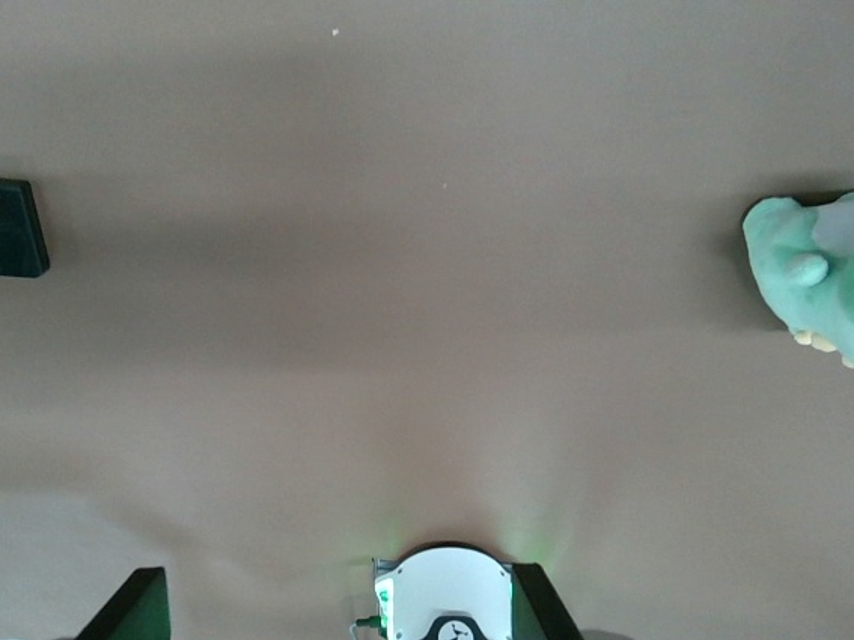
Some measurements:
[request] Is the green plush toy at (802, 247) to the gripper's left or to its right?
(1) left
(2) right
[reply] 2
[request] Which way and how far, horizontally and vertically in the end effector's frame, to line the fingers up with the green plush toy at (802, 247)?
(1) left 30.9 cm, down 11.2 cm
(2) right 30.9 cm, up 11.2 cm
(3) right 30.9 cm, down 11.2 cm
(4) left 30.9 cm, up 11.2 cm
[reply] 2
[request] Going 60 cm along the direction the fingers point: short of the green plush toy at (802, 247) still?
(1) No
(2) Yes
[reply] 1
